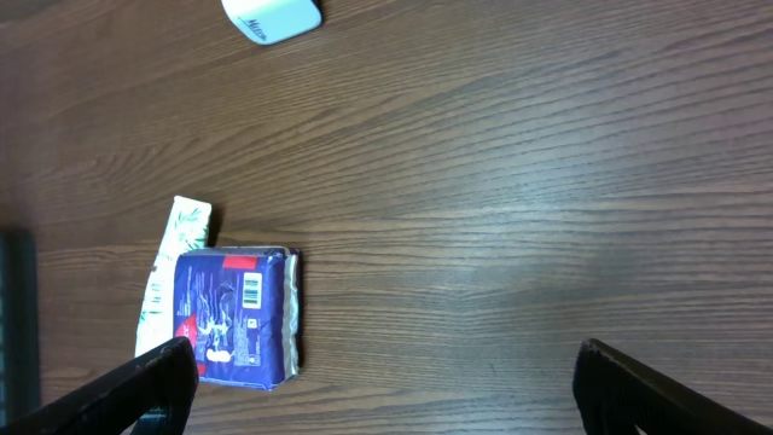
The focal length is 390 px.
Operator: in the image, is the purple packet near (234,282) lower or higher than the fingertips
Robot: Higher.
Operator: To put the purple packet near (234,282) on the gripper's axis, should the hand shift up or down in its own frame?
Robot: Down.
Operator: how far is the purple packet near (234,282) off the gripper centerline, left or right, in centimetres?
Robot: Left: 14.4 cm.
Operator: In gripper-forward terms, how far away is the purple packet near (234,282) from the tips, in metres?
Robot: ~0.243 m.
